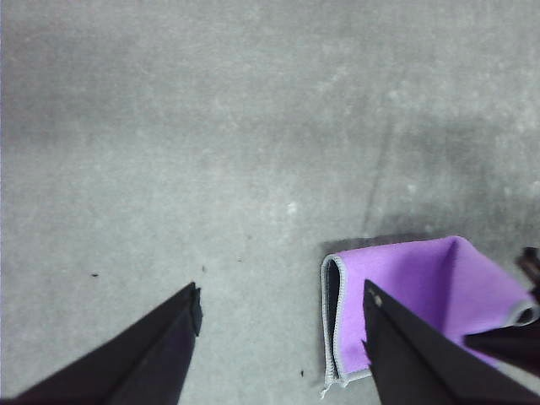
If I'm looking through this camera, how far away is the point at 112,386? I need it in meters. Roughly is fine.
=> It's 0.07m away.
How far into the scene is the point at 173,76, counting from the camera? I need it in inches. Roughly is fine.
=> That's 11in.
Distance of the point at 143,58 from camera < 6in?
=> nope
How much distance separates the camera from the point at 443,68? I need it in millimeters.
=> 383mm.
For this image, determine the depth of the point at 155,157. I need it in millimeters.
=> Roughly 281mm from the viewpoint.
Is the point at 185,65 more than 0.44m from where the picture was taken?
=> nope
